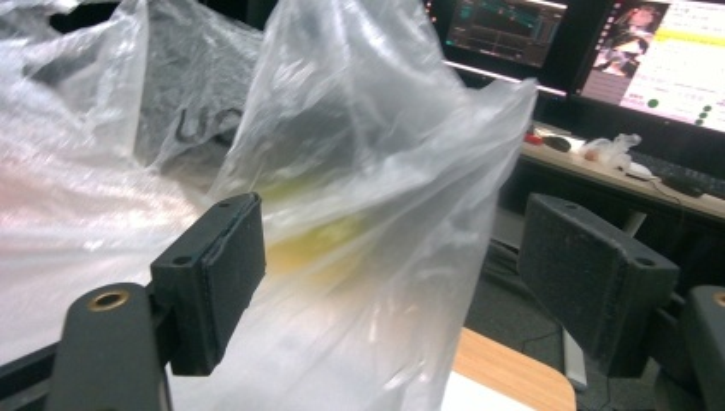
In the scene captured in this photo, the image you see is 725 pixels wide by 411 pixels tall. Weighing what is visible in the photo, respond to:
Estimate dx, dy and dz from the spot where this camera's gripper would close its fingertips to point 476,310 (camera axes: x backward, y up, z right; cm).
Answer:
(-142.6, -43.1, 46.5)

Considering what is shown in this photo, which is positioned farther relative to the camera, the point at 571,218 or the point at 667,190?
the point at 667,190

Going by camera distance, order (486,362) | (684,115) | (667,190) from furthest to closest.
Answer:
1. (684,115)
2. (667,190)
3. (486,362)

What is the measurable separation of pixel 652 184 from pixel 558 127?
447mm

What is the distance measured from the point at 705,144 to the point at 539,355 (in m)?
0.90

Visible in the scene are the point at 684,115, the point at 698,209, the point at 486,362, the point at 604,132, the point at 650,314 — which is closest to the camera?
the point at 650,314

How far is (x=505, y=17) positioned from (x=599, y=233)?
1.51 metres

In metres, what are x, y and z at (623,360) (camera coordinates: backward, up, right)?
(-0.070, -0.030, 0.050)

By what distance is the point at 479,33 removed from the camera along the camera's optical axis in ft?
4.53

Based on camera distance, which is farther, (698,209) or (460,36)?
(460,36)

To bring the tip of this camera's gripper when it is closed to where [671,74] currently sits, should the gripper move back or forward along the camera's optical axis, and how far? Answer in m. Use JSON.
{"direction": "forward", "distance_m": 1.044}

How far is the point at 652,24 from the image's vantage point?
1.16 m

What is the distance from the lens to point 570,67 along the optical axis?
4.269ft

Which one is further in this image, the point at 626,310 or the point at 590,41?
the point at 590,41

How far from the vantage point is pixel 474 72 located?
1429 millimetres

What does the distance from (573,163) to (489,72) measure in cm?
54.2

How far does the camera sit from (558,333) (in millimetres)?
1515

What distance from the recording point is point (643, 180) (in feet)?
3.36

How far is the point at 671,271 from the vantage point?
0.07 m

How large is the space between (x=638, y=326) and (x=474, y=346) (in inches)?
16.20

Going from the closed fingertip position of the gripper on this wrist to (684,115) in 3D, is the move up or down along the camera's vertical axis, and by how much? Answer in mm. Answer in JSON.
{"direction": "up", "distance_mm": 286}

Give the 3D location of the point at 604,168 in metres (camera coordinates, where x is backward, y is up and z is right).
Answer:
(-1.060, 0.105, 0.696)

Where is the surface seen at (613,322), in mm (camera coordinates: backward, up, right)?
(-71, -23, 48)

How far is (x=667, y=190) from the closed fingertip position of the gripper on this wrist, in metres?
1.20

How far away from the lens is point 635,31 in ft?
3.90

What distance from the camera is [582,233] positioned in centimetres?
7.9

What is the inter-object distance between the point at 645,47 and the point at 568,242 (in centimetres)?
148.9
